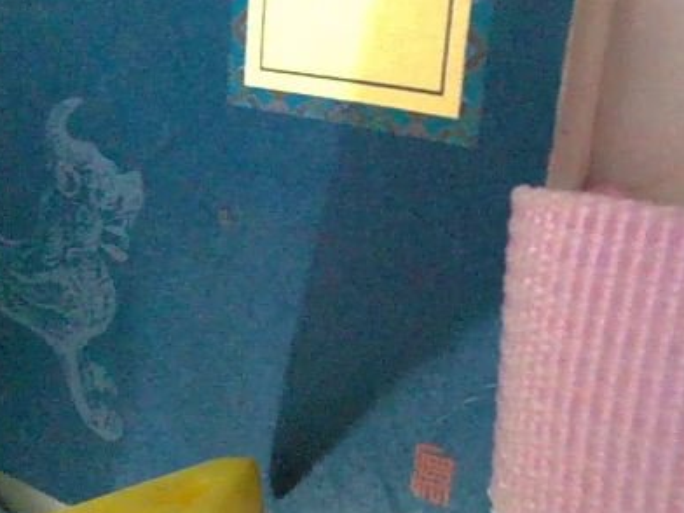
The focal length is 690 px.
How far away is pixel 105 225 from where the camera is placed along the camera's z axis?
102 mm

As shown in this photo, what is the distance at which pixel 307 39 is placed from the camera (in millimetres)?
78

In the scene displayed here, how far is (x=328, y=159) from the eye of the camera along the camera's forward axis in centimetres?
7.9

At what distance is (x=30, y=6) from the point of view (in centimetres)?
10.1

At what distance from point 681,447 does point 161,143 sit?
72 millimetres

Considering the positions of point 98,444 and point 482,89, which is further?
point 98,444

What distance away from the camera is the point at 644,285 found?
4.8 centimetres

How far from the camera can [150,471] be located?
108 mm

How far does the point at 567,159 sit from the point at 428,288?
2.0 centimetres

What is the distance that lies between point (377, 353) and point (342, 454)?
1.5cm

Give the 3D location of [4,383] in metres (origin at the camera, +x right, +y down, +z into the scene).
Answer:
(-0.059, 0.022, 0.123)

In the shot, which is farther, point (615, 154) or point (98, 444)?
point (98, 444)

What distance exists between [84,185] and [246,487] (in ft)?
0.16

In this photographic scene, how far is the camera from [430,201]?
7.4 centimetres

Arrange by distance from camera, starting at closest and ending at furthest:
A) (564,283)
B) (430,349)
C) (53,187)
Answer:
(564,283) → (430,349) → (53,187)

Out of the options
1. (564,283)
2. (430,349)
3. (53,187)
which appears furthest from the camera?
(53,187)

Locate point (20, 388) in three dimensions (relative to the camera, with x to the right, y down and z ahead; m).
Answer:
(-0.055, 0.023, 0.121)

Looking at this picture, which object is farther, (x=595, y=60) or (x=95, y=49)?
(x=95, y=49)

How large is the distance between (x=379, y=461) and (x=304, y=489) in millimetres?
13

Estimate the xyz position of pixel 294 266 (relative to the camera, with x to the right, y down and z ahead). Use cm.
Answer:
(-0.6, 0.1, 8.5)

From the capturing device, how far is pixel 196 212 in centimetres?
9.2

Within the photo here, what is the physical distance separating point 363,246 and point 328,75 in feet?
0.07

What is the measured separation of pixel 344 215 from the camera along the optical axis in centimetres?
8.0
